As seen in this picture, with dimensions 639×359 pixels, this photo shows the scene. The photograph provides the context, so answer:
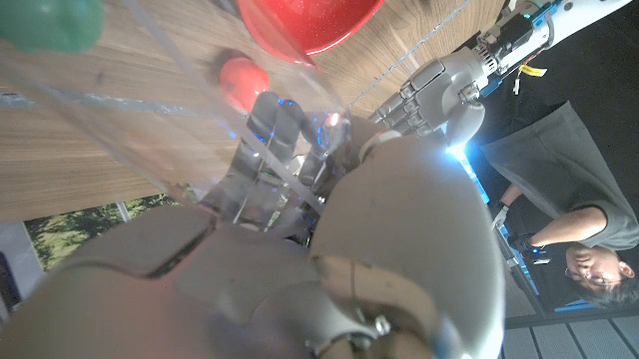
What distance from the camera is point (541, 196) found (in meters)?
1.26

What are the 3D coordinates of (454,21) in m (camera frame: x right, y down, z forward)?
(0.296, -0.346, 0.504)

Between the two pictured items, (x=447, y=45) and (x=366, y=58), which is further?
(x=447, y=45)

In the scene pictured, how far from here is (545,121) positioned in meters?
1.14

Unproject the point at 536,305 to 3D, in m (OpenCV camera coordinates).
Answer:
(1.520, 0.779, 1.594)

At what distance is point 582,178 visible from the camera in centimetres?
113.4

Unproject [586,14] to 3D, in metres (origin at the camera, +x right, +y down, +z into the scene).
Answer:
(0.340, -0.207, 0.290)

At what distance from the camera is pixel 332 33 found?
25.6cm

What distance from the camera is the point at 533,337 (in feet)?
5.03

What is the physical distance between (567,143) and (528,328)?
126.2 cm

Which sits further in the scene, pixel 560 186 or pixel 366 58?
pixel 560 186

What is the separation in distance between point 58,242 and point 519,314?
7.937 feet

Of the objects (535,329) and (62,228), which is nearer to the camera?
(62,228)

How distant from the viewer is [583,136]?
1080mm

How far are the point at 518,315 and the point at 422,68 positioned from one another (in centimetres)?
213.0

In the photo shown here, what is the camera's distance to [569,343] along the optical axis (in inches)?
54.59

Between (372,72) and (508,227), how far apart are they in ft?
5.71

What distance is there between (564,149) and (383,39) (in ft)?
4.35

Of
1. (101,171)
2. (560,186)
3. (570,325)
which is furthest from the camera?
(570,325)

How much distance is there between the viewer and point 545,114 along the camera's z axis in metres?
1.14

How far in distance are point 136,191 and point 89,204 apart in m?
0.07

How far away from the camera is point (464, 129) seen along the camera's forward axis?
34.6 cm

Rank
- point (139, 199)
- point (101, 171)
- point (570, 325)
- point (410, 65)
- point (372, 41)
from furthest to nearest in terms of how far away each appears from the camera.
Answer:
point (570, 325), point (410, 65), point (139, 199), point (372, 41), point (101, 171)
